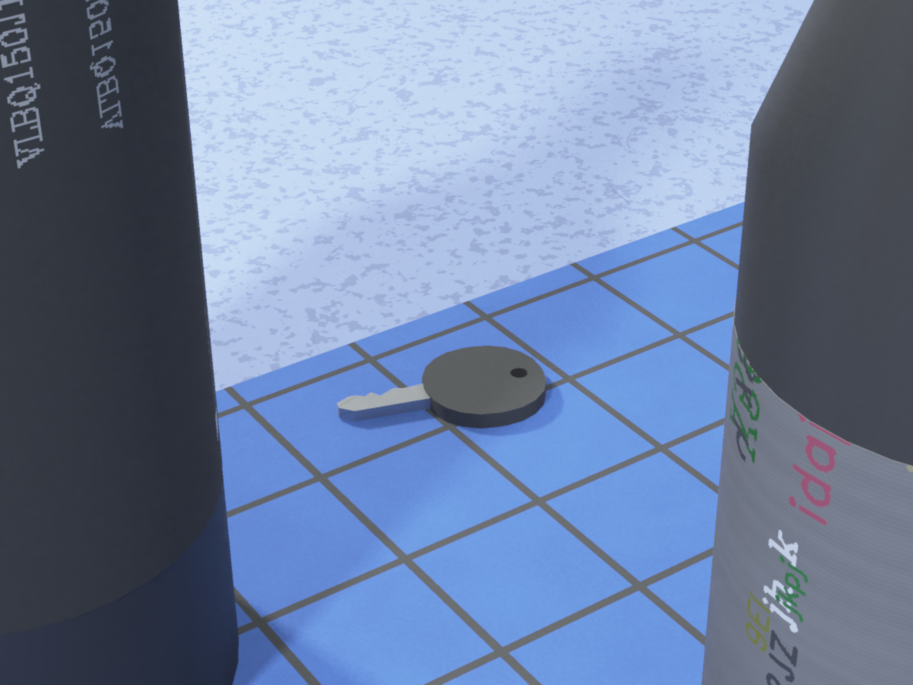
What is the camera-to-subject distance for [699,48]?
0.571 m

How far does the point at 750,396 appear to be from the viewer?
20.3cm

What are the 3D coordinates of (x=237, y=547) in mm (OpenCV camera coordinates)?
(-44, 41, 358)

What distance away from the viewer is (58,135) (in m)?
0.241

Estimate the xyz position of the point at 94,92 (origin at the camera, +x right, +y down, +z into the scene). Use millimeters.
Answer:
(-49, -34, 243)

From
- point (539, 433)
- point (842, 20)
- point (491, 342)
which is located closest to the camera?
point (842, 20)

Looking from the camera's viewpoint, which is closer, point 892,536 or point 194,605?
point 892,536

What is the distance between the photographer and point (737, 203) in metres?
0.483

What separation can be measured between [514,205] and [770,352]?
29.0 cm

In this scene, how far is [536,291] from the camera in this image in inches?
17.38

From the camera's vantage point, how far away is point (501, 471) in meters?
0.379

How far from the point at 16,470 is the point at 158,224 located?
0.136 feet

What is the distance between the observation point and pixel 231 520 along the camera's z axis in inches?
14.39

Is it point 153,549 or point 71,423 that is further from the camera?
point 153,549

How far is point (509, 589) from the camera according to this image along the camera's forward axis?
1.137 feet

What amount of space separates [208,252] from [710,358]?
0.439 feet

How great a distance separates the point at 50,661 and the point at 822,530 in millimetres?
138
